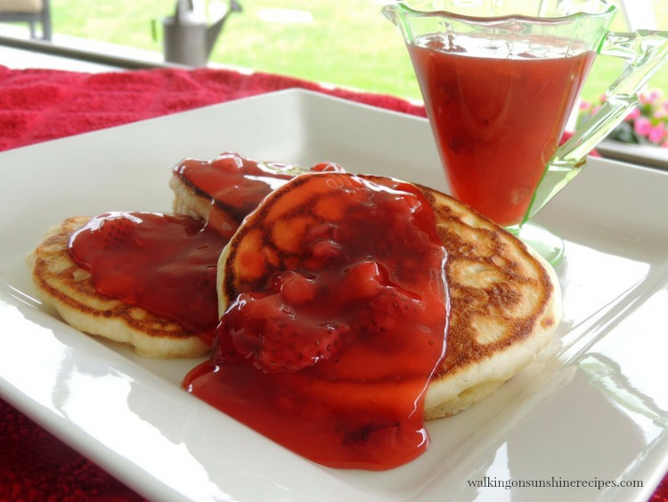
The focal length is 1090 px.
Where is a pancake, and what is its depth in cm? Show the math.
Position in the image: (476, 293)
Endpoints: (236, 234), (554, 328)
Size in the image = sqrt((554 - 236)**2 + (328 - 234)**2) = 332 px
Real size ~ 9.8 cm
Distance from the camera = focal length * real size / size in the image = 1090 * 9.8 / 332 = 32.2 cm
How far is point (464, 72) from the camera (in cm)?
37.7
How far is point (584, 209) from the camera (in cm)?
42.8
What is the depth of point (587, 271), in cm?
38.4
